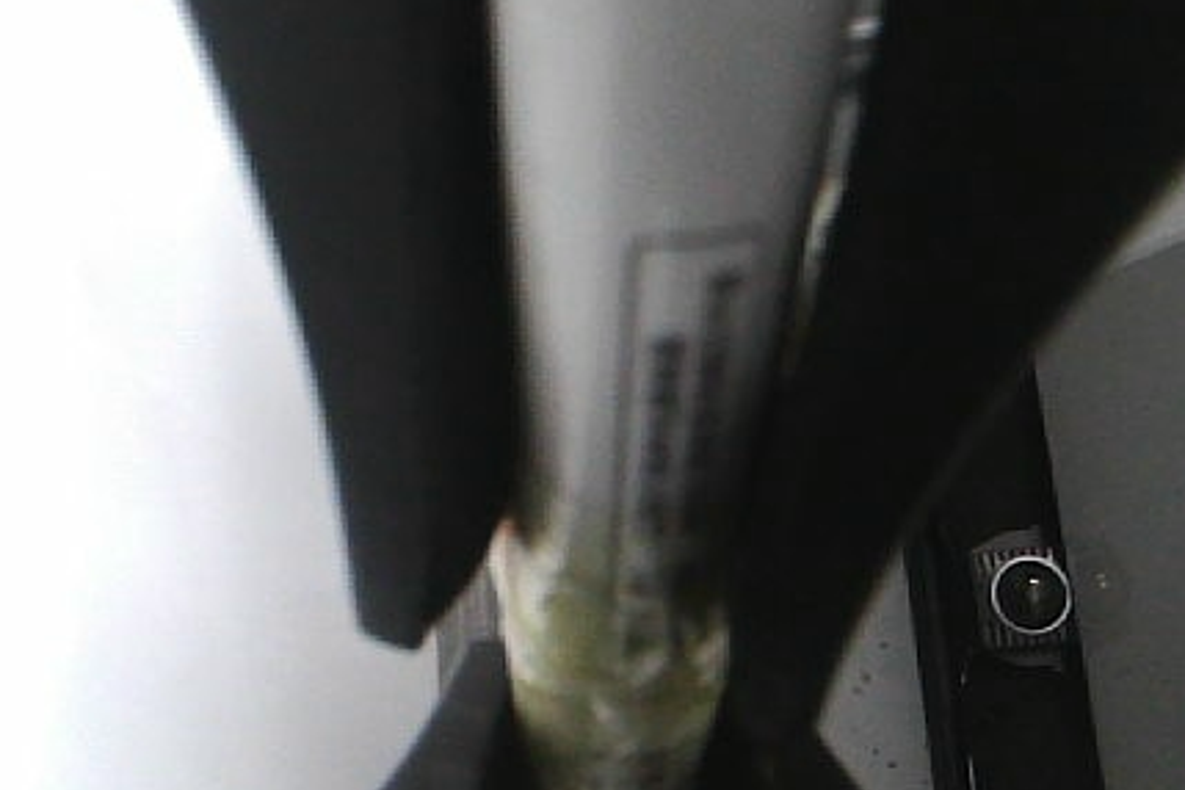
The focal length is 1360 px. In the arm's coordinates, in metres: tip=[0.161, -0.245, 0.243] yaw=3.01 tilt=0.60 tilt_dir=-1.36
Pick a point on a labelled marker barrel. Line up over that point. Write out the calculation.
Labelled marker barrel: pixel (661, 249)
Where the gripper would land: (615, 746)
Error right in the image ≈ 0.014 m
Error up in the image ≈ 0.026 m
Image right, in the arm's axes = (cos(yaw), sin(yaw)) = (cos(3.01), sin(3.01)) = (-0.991, 0.131)
Image up, in the arm's axes = (-sin(yaw), cos(yaw)) = (-0.131, -0.991)
Move = error right * image right + error up * image up = 0.014 * (-0.991, 0.131) + 0.026 * (-0.131, -0.991) = (-0.017, -0.024) m
Goal = tip + move = (0.161, -0.245) + (-0.017, -0.024) = (0.144, -0.269) m
Length of the move = sqrt((-0.017)^2 + (-0.024)^2) = 0.029 m
Lined up before moving (within 0.02 m)? 0.029 >= 0.02, so no
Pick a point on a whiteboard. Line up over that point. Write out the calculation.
Whiteboard: pixel (15, 443)
Where the gripper would land: (615, 746)
Error right in the image ≈ -0.111 m
Error up in the image ≈ 0.036 m
Image right, in the arm's axes = (cos(yaw), sin(yaw)) = (cos(3.01), sin(3.01)) = (-0.991, 0.131)
Image up, in the arm's axes = (-sin(yaw), cos(yaw)) = (-0.131, -0.991)
Move = error right * image right + error up * image up = -0.111 * (-0.991, 0.131) + 0.036 * (-0.131, -0.991) = (0.105, -0.050) m
Goal = tip + move = (0.161, -0.245) + (0.105, -0.050) = (0.266, -0.295) m
Length of the move = sqrt(0.105^2 + (-0.050)^2) = 0.116 m
Lined up before moving (within 0.02 m)? 0.116 >= 0.02, so no
